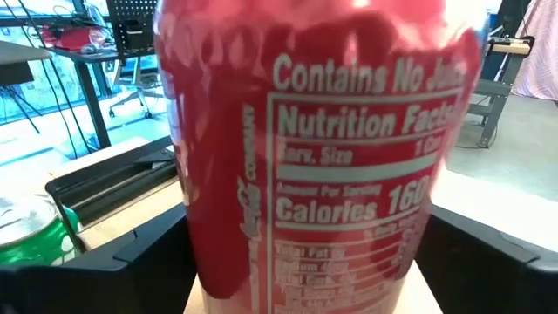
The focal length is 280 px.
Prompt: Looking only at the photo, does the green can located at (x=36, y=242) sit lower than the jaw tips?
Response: Yes

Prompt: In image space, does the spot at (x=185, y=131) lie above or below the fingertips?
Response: Above

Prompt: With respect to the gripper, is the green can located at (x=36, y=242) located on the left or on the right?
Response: Left

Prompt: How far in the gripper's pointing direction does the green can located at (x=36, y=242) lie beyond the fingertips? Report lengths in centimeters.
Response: 5.1 cm

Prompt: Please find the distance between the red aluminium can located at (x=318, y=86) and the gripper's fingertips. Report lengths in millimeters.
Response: 70 mm

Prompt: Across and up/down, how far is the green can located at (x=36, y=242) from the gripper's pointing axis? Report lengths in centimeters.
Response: Left: 16.9 cm, then down: 5.8 cm

